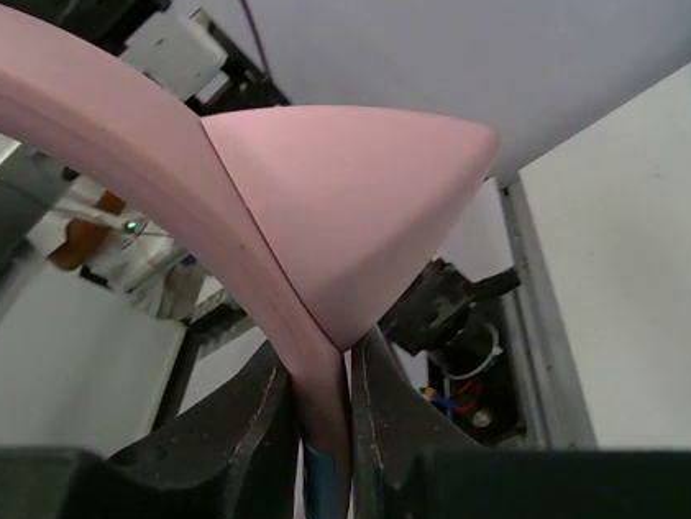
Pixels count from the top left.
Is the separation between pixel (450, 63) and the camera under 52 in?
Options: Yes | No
Yes
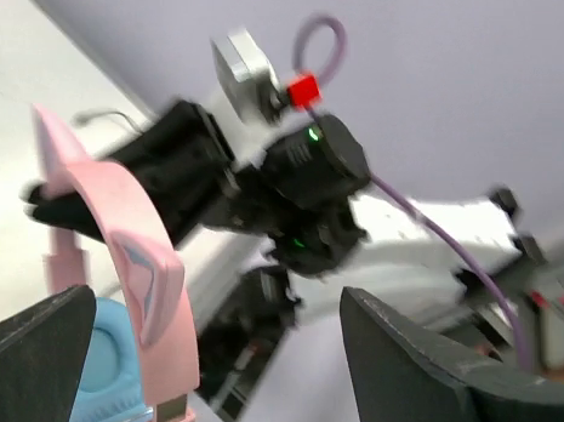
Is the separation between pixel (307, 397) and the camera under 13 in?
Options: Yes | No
No
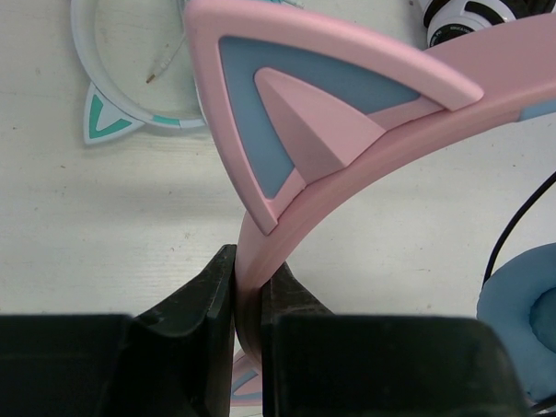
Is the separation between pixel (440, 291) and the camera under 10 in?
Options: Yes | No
No
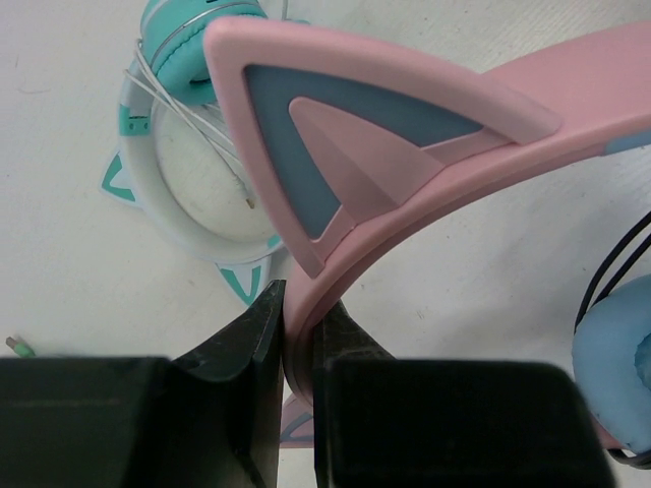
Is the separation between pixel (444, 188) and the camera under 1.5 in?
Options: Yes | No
No
